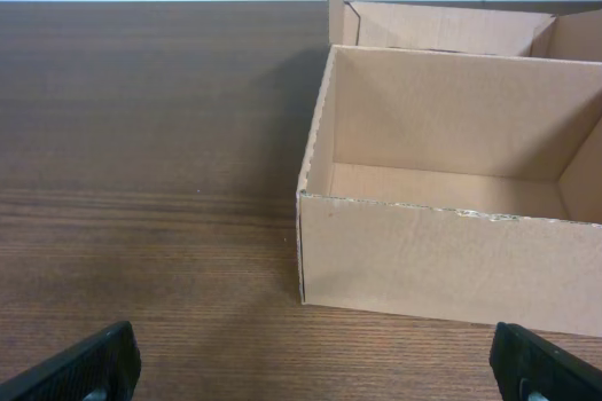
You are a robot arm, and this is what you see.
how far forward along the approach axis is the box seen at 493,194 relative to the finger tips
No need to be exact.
0.20 m
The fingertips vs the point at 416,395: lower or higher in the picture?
higher
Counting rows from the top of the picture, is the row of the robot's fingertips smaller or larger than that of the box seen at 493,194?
larger
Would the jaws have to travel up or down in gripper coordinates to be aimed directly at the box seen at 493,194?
down
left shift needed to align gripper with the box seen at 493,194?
no
